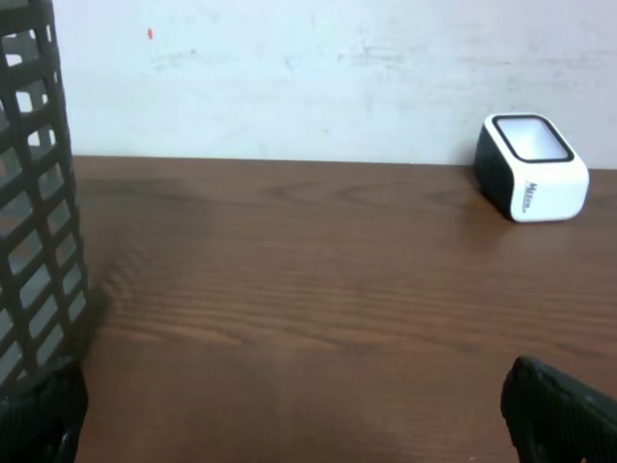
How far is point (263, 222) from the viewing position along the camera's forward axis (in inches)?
18.40

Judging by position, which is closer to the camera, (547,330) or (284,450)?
(284,450)

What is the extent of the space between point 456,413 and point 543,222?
30.0 centimetres

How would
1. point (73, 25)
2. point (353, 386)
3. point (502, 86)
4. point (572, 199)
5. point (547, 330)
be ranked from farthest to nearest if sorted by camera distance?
point (502, 86), point (73, 25), point (572, 199), point (547, 330), point (353, 386)

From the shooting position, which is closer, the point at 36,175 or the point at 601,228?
the point at 36,175

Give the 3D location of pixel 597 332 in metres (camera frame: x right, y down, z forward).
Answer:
(0.228, 0.080, 0.347)

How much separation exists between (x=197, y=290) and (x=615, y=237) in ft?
1.439

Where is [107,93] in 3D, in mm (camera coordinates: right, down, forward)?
(-274, -188, 570)

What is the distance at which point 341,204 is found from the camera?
1.672 feet

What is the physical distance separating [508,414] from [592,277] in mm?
380

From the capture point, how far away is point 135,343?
0.313 metres

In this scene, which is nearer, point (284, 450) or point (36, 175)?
point (36, 175)

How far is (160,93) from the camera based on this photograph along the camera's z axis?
1.880 ft

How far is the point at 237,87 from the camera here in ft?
1.884

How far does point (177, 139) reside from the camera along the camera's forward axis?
609 mm

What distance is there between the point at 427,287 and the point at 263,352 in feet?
0.527

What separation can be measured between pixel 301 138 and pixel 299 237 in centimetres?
22.0

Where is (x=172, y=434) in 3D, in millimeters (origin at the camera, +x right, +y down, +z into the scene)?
(-82, 123, 254)

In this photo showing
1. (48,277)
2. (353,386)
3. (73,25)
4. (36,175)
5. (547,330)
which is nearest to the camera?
(36,175)

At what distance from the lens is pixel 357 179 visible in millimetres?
572

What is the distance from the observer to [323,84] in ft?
1.890

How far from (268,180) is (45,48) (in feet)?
1.227

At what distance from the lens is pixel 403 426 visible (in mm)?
268
